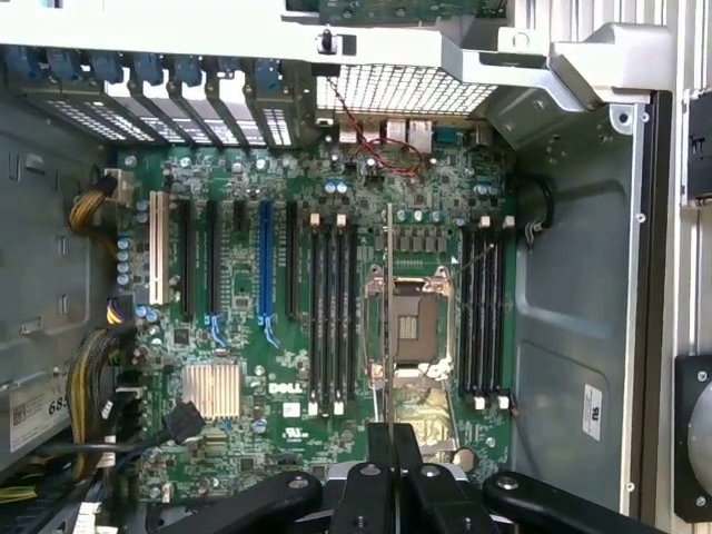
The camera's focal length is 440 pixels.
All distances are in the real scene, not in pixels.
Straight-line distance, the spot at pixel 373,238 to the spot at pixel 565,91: 17.5 centimeters.
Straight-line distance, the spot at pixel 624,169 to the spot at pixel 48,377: 35.5 centimeters.
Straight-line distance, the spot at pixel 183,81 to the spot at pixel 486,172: 24.2 centimeters.
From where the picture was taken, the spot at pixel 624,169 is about 22.7 centimeters away.
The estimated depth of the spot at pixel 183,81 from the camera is 23.2 centimeters.
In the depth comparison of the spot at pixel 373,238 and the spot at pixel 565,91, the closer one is the spot at pixel 565,91.
